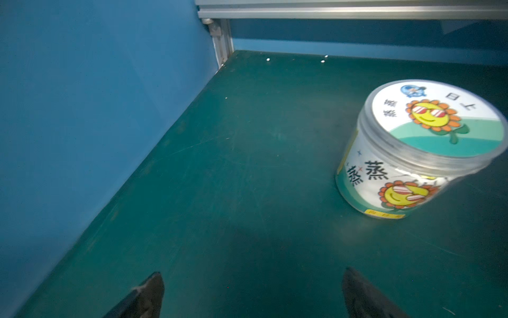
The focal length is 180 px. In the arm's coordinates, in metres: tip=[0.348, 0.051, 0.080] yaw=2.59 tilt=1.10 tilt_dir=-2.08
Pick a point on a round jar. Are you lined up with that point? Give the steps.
Round jar: pixel (417, 149)
Spot straight below the gripper: (258, 287)
Offset right in the image ≈ 0.105 m
Offset up in the image ≈ 0.059 m
Image right, in the arm's axes = (cos(yaw), sin(yaw)) = (cos(2.59), sin(2.59)) = (-0.852, 0.524)
Image up, in the arm's axes = (-sin(yaw), cos(yaw)) = (-0.524, -0.852)
Move = offset right × image right + offset up × image up = 0.105 × (-0.852, 0.524) + 0.059 × (-0.524, -0.852) = (-0.120, 0.005) m
Goal = tip + move = (0.348, 0.051) + (-0.120, 0.005) = (0.228, 0.056) m
Distance to move = √((-0.120)² + 0.005²) = 0.120 m
Lined up (within 0.02 m)? 0.120 ≥ 0.02, so no
